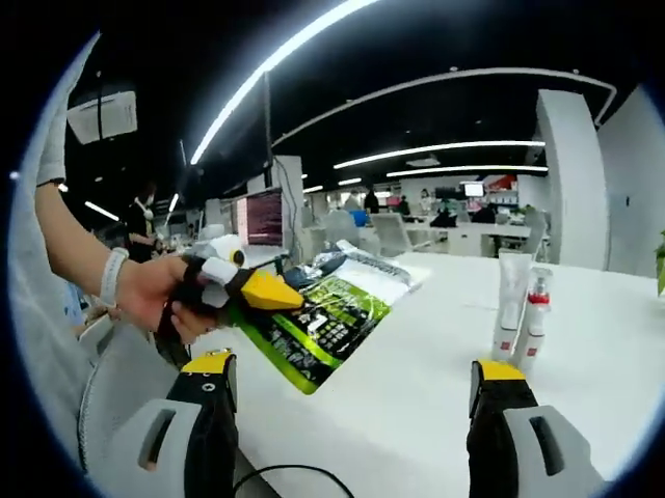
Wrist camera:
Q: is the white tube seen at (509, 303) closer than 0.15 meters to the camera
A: no
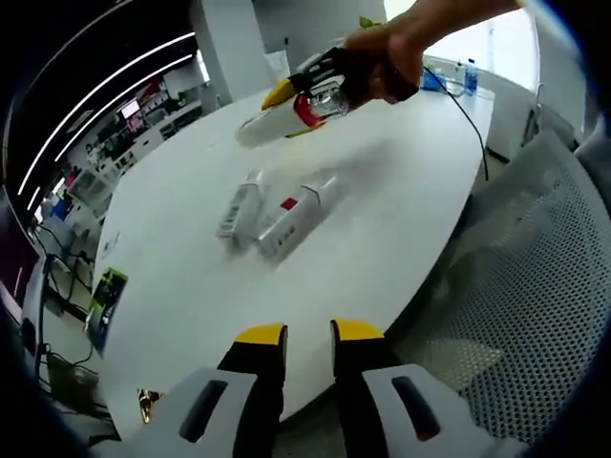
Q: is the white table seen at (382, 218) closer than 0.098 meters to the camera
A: no
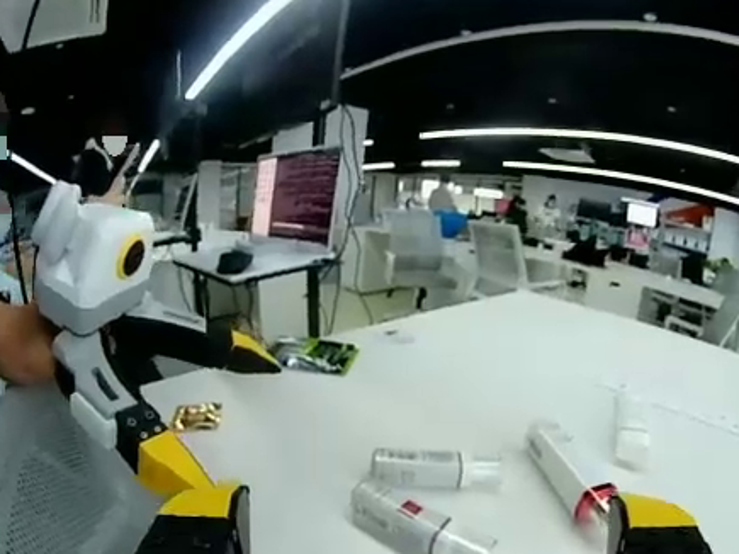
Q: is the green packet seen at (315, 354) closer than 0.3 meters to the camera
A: no
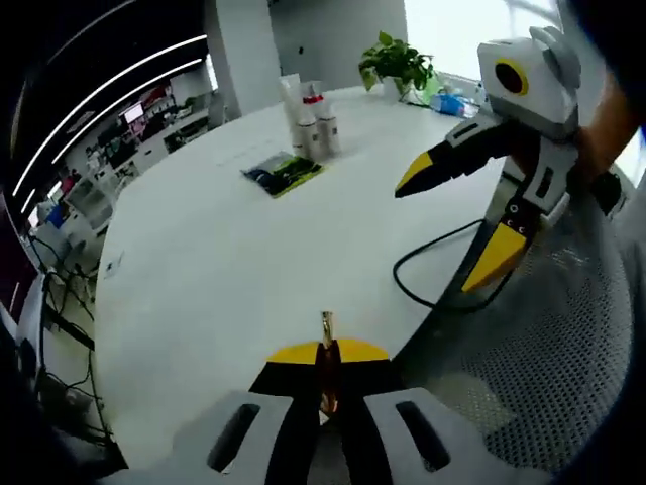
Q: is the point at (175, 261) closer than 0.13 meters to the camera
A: no
